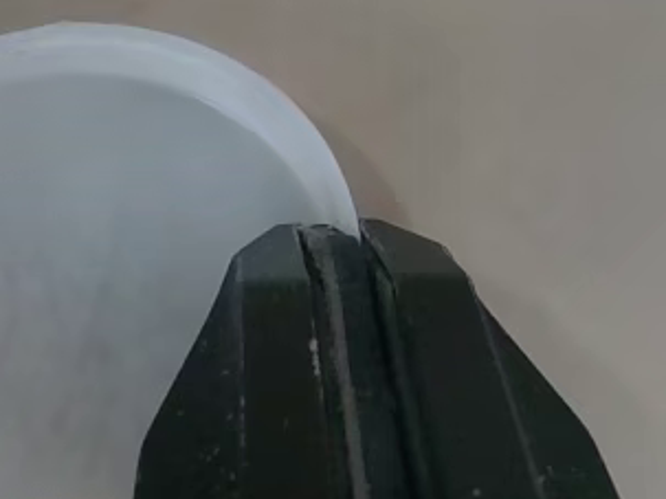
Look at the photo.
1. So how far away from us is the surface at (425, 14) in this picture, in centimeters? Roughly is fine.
10 centimeters
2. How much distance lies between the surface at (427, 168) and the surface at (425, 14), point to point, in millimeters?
18 millimeters
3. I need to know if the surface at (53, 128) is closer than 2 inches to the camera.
no
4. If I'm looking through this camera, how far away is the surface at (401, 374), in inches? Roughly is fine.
3 inches
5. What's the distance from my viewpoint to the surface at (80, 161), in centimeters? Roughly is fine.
10 centimeters
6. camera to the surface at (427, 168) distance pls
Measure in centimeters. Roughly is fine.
10 centimeters
